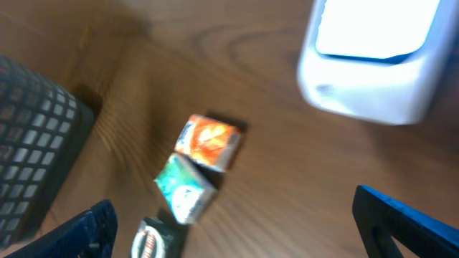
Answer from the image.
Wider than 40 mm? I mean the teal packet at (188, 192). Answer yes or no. Yes
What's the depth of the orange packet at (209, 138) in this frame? Approximately 278 mm.
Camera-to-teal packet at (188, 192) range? Somewhere near 266 mm.
